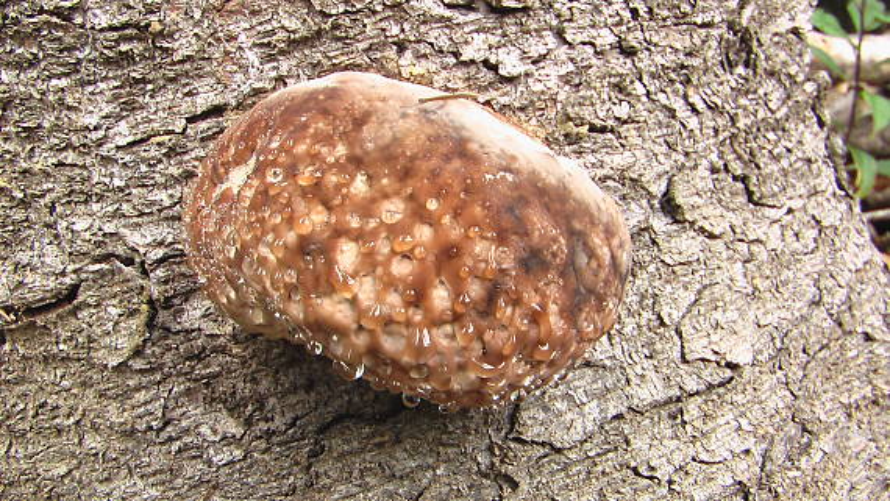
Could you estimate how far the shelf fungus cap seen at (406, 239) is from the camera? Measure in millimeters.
Approx. 221 millimeters.

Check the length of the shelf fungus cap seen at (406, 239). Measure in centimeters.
Approx. 10 centimeters.

